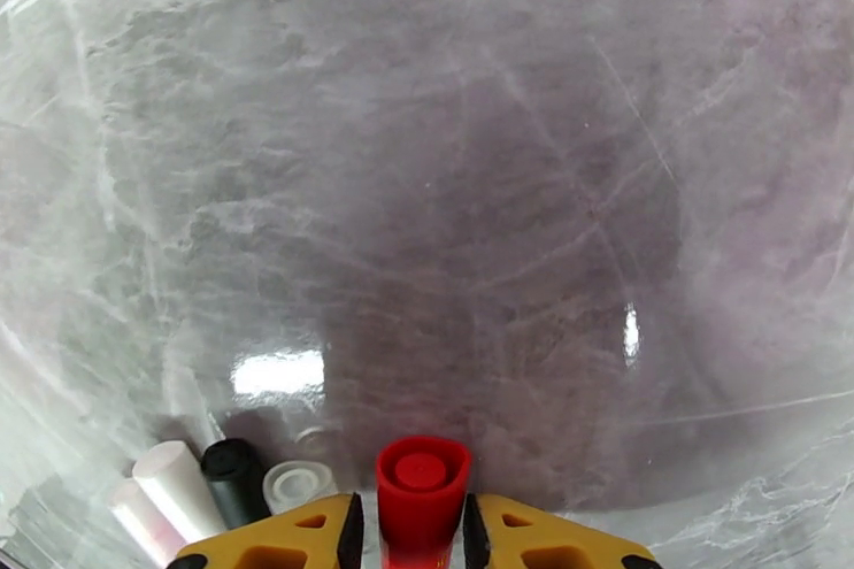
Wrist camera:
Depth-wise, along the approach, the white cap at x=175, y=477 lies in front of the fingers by 0.6cm.
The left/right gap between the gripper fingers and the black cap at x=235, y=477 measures 3.8cm left.
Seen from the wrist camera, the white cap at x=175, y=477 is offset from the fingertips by 5.7cm left.
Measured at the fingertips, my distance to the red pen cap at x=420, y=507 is 1.4cm.
